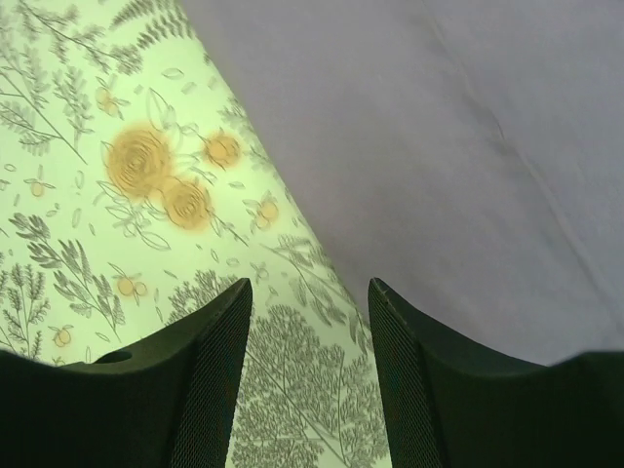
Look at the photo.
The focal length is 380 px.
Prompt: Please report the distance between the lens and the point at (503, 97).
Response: Approximately 0.188m.

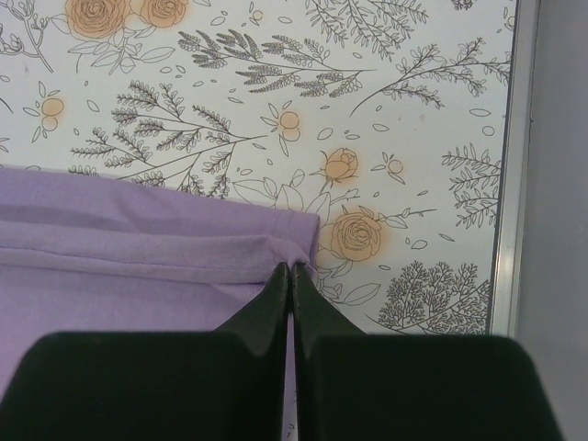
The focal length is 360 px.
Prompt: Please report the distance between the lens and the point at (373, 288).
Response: Approximately 0.189m.

